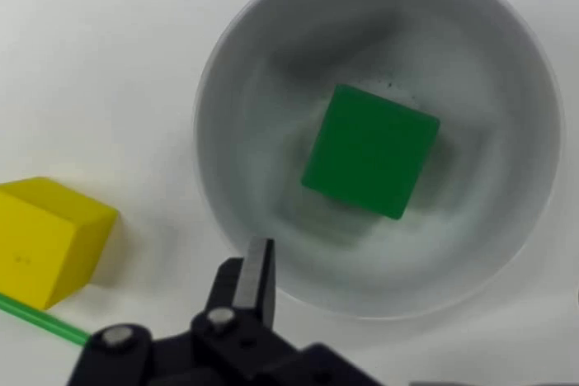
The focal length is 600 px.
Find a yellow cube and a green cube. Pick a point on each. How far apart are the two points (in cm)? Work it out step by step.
Yellow cube: pixel (42, 224), depth: about 29.1 cm
Green cube: pixel (375, 138), depth: about 26.9 cm
Gap in the image plane: about 16.3 cm
Depth gap = 29.1 - 26.9 = 2.2 cm
Distance = sqrt(gap in the image plane^2 + depth gap^2) = sqrt(16.3^2 + 2.2^2) = 16.4 cm
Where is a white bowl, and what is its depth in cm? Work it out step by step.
Location: (378, 22)
Opposite edges: (243, 10), (513, 255)
Span in pixels = sqrt((513 - 243)^2 + (255 - 10)^2) = 365 px
True span: about 16.2 cm
Depth = focal length * true span / span in pixels = 600 * 16.2 / 365 = 26.6 cm
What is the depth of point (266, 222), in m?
0.287
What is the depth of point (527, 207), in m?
0.282
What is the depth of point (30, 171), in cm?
33.8
